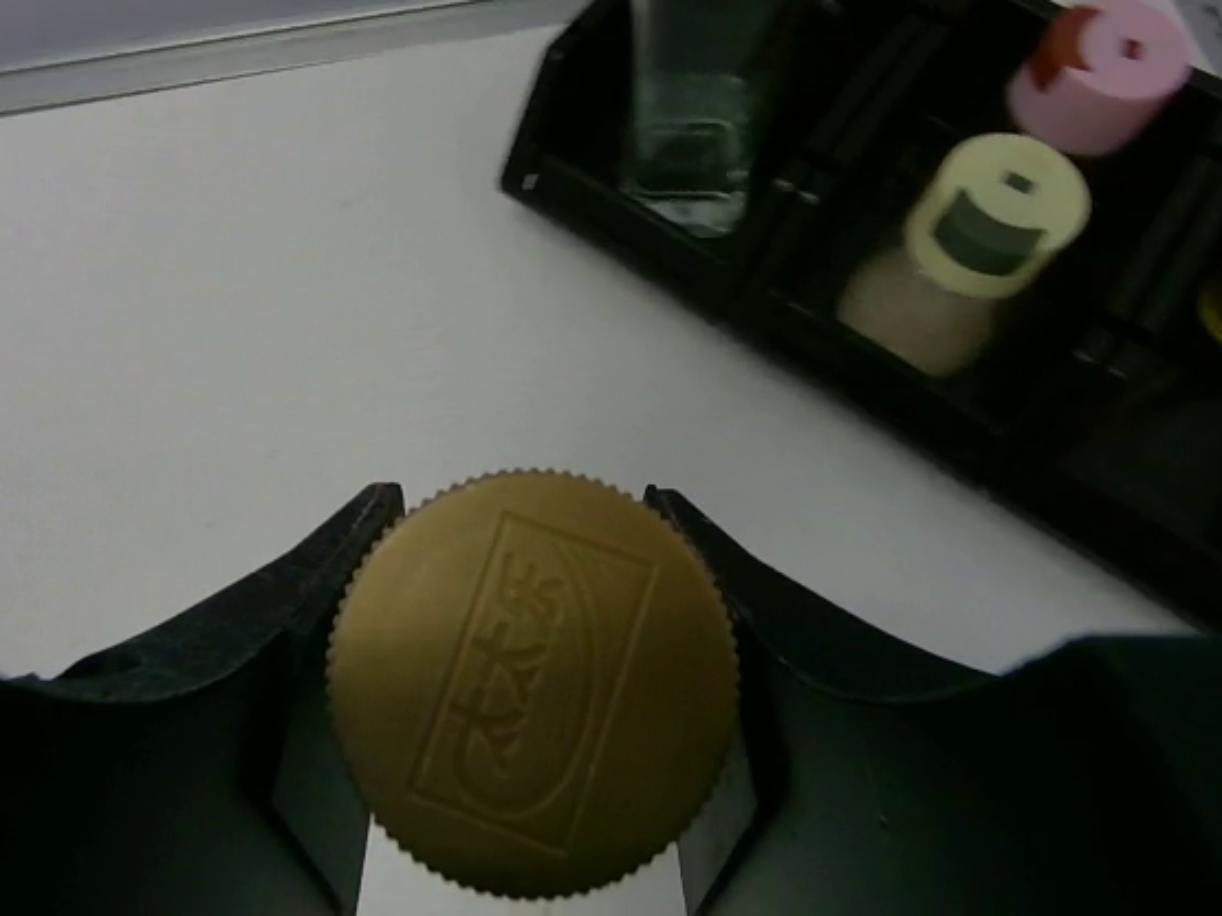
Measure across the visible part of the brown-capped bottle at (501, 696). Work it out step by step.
Physical size ≈ 3.4 cm
Edges: (347, 758), (725, 607)
Apparent size = √((725 - 347)² + (758 - 607)²) = 407 px
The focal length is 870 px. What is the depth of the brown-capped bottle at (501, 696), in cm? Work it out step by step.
Distance = focal length × physical size / apparent size = 870 × 3.4 / 407 = 7.3 cm
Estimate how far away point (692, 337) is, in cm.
39.1
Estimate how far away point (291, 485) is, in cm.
37.6
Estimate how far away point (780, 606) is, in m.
0.090
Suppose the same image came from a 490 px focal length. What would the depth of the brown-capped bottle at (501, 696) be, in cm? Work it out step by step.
Distance = focal length × physical size / apparent size = 490 × 3.4 / 407 = 4.1 cm
